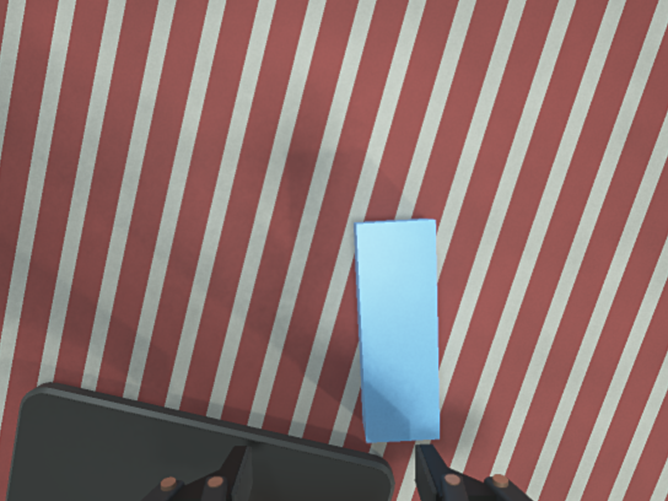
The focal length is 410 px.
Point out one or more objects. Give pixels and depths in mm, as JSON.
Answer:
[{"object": "block", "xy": [398, 329], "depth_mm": 152}, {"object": "phone", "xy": [141, 445], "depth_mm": 163}]

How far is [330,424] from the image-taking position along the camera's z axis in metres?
0.172

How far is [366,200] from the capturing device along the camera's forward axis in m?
0.163

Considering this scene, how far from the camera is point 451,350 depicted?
17.0 cm

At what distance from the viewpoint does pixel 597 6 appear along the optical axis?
15.8 cm

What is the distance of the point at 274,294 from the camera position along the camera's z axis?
166mm

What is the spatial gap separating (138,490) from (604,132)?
23.6 cm

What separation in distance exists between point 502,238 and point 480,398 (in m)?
0.068

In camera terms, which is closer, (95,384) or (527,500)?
(527,500)

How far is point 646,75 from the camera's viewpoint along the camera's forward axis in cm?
16.1

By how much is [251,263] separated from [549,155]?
4.91 inches

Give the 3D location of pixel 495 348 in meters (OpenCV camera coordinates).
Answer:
(0.067, 0.041, 0.170)

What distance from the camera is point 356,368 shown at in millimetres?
170

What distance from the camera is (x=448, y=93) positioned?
160 millimetres

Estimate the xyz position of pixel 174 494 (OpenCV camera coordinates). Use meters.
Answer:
(-0.050, 0.077, 0.125)

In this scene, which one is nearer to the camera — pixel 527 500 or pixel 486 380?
pixel 527 500

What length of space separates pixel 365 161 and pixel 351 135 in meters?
0.011
